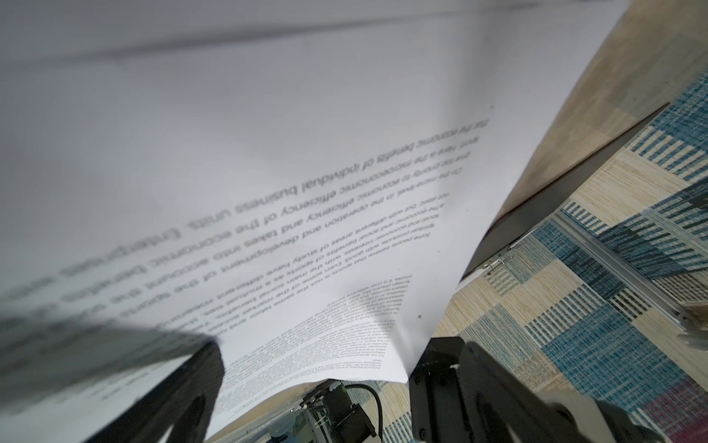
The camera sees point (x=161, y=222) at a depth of 5.7 centimetres.
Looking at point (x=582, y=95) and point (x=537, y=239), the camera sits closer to point (x=582, y=95).
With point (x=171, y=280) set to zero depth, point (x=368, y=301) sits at 8.3 centimetres.
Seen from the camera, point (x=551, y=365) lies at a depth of 70.1 centimetres.
